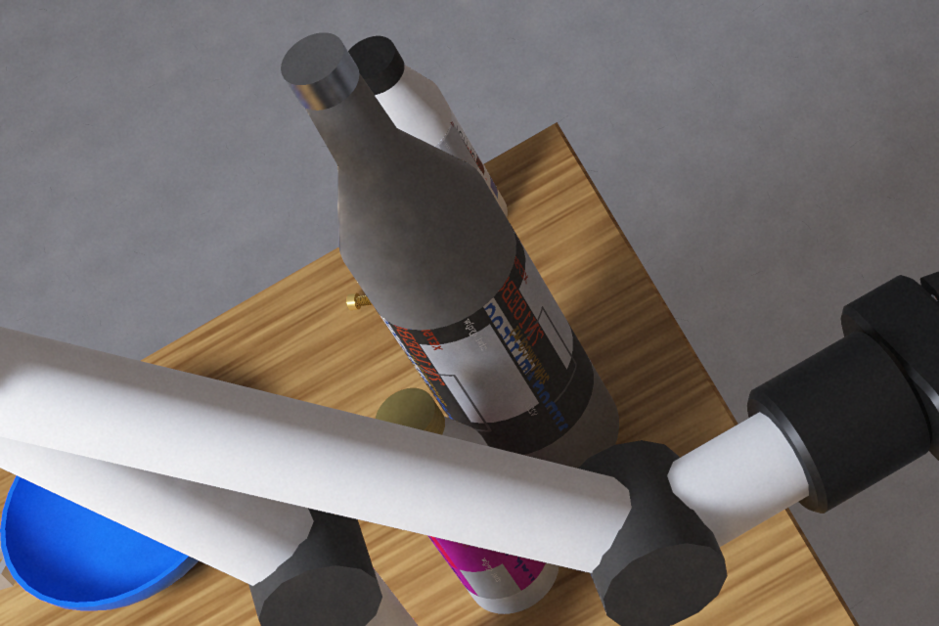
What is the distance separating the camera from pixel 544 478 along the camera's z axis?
3.579 ft

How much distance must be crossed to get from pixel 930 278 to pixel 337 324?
413 millimetres

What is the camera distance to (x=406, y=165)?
1.188 metres

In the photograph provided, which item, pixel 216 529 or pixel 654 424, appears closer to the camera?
pixel 216 529

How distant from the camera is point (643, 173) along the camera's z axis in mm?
2554

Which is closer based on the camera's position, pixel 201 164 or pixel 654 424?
pixel 654 424

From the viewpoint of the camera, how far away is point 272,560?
1.123 m

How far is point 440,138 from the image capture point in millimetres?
1403

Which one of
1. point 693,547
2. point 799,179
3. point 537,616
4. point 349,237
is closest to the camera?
point 693,547

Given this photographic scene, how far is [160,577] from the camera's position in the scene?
4.460ft

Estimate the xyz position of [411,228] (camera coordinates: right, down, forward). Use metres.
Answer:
(-0.026, -0.038, 1.196)

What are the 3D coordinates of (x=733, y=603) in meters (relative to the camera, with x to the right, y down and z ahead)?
(0.126, 0.139, 1.265)

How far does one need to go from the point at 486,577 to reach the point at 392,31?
1.588 m

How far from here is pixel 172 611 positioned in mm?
1392

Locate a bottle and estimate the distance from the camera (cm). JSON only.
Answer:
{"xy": [450, 274], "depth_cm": 121.0}

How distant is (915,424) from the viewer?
1119 millimetres

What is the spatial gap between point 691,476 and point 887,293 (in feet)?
0.408
